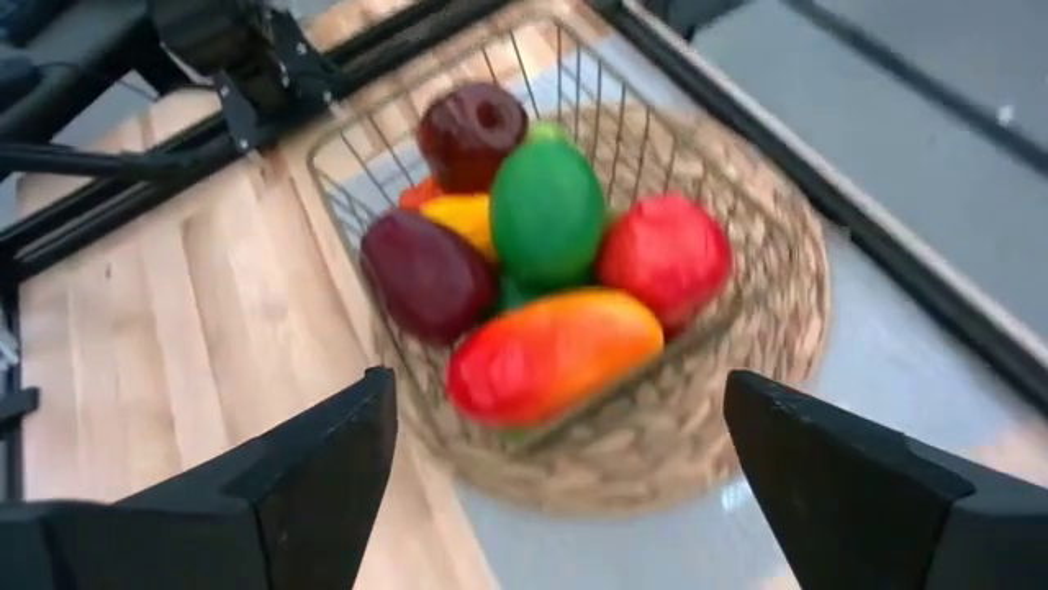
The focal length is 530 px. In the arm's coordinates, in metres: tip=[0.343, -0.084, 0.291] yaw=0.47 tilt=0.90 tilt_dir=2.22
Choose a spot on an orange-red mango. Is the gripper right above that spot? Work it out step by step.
Orange-red mango: at (554, 354)
Going straight down, the gripper lands at: (632, 535)
Offset right in the picture ≈ -0.026 m
Offset up in the picture ≈ 0.072 m
Picture right, in the arm's axes = (cos(yaw), sin(yaw)) = (cos(0.47), sin(0.47)) = (0.892, 0.453)
Picture up, in the arm's axes = (-sin(yaw), cos(yaw)) = (-0.453, 0.892)
Move = offset right * picture right + offset up * picture up = -0.026 * (0.892, 0.453) + 0.072 * (-0.453, 0.892) = (-0.056, 0.052) m
Target = tip + move = (0.343, -0.084) + (-0.056, 0.052) = (0.287, -0.032) m
Distance to move = sqrt((-0.056)^2 + 0.052^2) = 0.076 m
Lined up (within 0.02 m)? 0.076 >= 0.02, so no
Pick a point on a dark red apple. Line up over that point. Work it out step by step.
Dark red apple: at (472, 133)
Going straight down, the gripper lands at: (632, 535)
Offset right in the picture ≈ -0.077 m
Offset up in the picture ≈ 0.241 m
Picture right, in the arm's axes = (cos(yaw), sin(yaw)) = (cos(0.47), sin(0.47)) = (0.892, 0.453)
Picture up, in the arm's axes = (-sin(yaw), cos(yaw)) = (-0.453, 0.892)
Move = offset right * picture right + offset up * picture up = -0.077 * (0.892, 0.453) + 0.241 * (-0.453, 0.892) = (-0.178, 0.180) m
Target = tip + move = (0.343, -0.084) + (-0.178, 0.180) = (0.165, 0.096) m
Distance to move = sqrt((-0.178)^2 + 0.180^2) = 0.253 m
Lined up to begin with (within 0.02 m)? 0.253 >= 0.02, so no
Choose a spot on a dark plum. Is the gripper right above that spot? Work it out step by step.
Dark plum: at (428, 269)
Going straight down, the gripper lands at: (632, 535)
Offset right in the picture ≈ -0.093 m
Offset up in the picture ≈ 0.122 m
Picture right, in the arm's axes = (cos(yaw), sin(yaw)) = (cos(0.47), sin(0.47)) = (0.892, 0.453)
Picture up, in the arm's axes = (-sin(yaw), cos(yaw)) = (-0.453, 0.892)
Move = offset right * picture right + offset up * picture up = -0.093 * (0.892, 0.453) + 0.122 * (-0.453, 0.892) = (-0.138, 0.067) m
Target = tip + move = (0.343, -0.084) + (-0.138, 0.067) = (0.205, -0.017) m
Distance to move = sqrt((-0.138)^2 + 0.067^2) = 0.153 m
Lined up (within 0.02 m)? 0.153 >= 0.02, so no
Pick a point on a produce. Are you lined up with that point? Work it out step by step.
Produce: at (559, 394)
Going straight down, the gripper lands at: (632, 535)
Offset right in the picture ≈ -0.026 m
Offset up in the picture ≈ 0.053 m
Picture right, in the arm's axes = (cos(yaw), sin(yaw)) = (cos(0.47), sin(0.47)) = (0.892, 0.453)
Picture up, in the arm's axes = (-sin(yaw), cos(yaw)) = (-0.453, 0.892)
Move = offset right * picture right + offset up * picture up = -0.026 * (0.892, 0.453) + 0.053 * (-0.453, 0.892) = (-0.047, 0.035) m
Target = tip + move = (0.343, -0.084) + (-0.047, 0.035) = (0.296, -0.049) m
Distance to move = sqrt((-0.047)^2 + 0.035^2) = 0.059 m
Lined up (within 0.02 m)? 0.059 >= 0.02, so no
